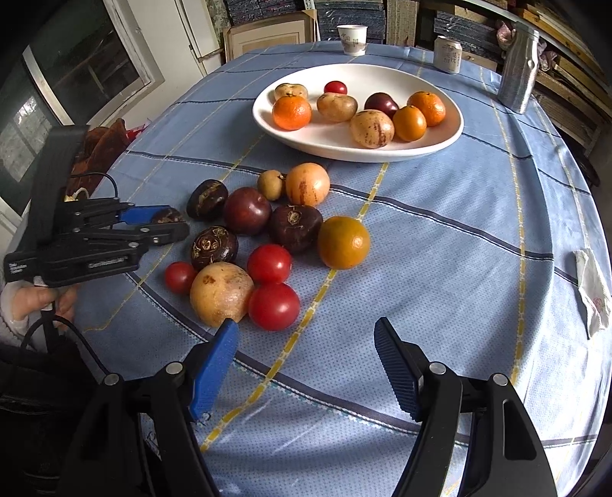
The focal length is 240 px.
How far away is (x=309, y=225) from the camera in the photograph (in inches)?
6.74

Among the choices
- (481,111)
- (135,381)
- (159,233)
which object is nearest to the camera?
(135,381)

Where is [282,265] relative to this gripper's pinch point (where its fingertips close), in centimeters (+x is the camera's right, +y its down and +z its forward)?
(-1.8, -3.3, 2.7)

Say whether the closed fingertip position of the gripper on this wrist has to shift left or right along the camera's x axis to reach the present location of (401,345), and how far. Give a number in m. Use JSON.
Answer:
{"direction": "right", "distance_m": 0.038}

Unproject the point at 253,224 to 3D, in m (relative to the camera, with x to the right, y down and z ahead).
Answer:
(-0.042, -0.028, 0.177)

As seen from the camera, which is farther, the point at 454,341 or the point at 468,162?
the point at 468,162

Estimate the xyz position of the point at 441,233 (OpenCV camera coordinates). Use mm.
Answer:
(111, -23, 173)

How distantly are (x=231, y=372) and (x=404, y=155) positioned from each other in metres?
0.21

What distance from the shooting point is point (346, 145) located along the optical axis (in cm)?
22.1

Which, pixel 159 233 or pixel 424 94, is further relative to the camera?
pixel 424 94

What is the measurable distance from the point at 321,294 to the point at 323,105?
0.20m

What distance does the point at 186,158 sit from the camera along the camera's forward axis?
0.28m

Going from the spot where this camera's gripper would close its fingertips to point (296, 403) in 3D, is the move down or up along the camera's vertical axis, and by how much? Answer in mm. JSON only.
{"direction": "down", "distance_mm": 50}

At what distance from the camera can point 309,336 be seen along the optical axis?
15.0cm

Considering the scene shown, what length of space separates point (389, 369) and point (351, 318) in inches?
2.45

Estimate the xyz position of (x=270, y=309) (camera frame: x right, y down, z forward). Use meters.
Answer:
(-0.022, 0.029, 0.137)

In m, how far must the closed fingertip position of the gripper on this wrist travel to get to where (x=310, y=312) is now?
0.03

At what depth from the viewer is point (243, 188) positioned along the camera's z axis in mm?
181

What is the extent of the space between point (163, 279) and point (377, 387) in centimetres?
19.7

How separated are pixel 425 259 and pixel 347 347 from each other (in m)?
0.09

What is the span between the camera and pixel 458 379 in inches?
2.49

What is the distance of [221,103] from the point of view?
34.6cm

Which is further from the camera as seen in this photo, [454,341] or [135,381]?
[454,341]

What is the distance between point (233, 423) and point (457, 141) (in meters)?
0.35

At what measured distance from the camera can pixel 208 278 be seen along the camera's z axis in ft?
0.47

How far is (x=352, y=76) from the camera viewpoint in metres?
0.28

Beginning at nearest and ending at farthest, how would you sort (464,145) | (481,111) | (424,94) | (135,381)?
(135,381)
(424,94)
(464,145)
(481,111)
